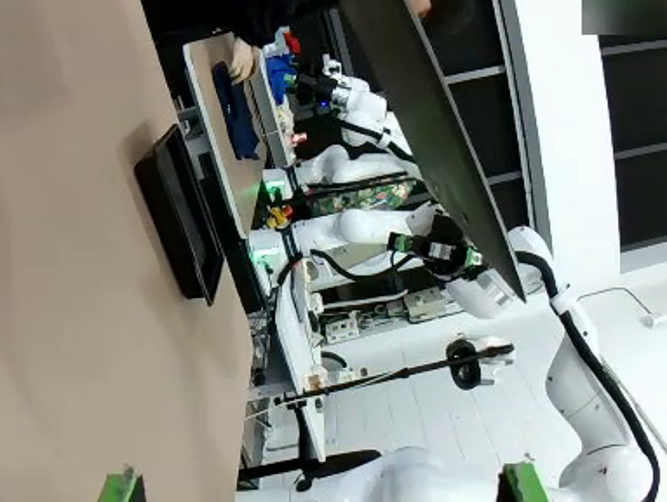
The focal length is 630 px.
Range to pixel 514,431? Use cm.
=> 386.8 cm
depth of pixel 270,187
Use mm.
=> 2574 mm
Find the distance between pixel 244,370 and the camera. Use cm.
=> 89.2 cm
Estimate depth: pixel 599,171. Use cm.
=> 469.6 cm
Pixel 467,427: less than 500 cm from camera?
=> yes
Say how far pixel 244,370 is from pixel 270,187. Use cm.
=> 174.1 cm
